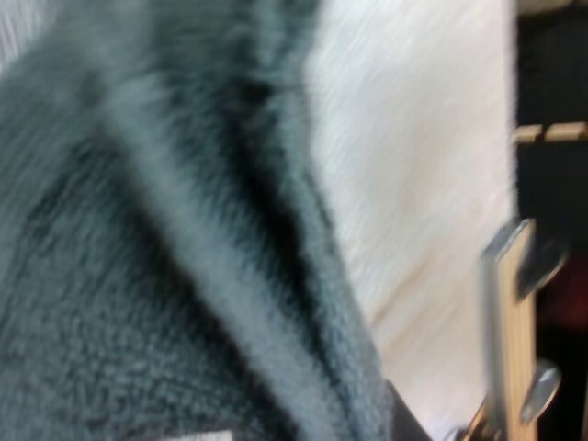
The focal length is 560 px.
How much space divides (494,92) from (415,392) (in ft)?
0.715

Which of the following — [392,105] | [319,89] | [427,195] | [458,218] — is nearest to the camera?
[319,89]

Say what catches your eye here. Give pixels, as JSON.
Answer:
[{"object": "towel", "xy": [139, 277]}]

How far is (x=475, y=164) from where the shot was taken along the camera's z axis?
393 millimetres

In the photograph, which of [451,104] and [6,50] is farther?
[451,104]

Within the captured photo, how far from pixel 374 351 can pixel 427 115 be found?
0.135 m

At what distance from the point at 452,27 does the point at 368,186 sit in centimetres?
12.5

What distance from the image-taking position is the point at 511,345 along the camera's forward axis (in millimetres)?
464

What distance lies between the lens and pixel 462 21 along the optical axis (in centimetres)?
33.9

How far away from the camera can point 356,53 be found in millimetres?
249

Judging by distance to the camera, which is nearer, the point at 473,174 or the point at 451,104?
the point at 451,104

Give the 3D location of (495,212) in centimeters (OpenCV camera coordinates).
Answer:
(14.9, -1.4, 44.3)

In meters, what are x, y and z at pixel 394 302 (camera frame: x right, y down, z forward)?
(0.050, 0.040, 0.313)

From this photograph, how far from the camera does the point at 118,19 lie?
15.4cm

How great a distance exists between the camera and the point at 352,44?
244mm

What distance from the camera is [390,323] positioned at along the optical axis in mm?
312

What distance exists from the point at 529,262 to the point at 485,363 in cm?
9.1

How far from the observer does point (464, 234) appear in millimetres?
393
